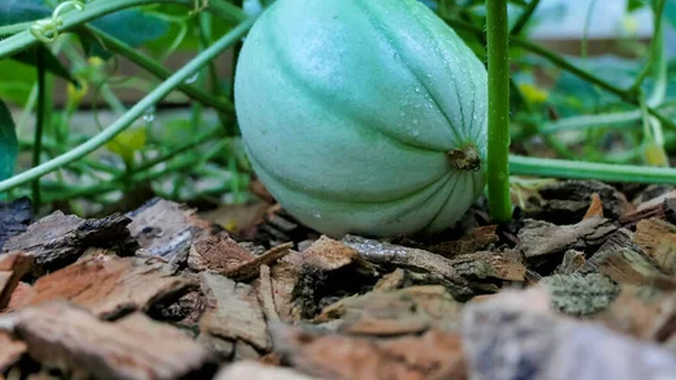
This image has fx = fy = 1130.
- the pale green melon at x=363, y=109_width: 12.1 centimetres
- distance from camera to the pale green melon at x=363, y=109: 55.7 centimetres
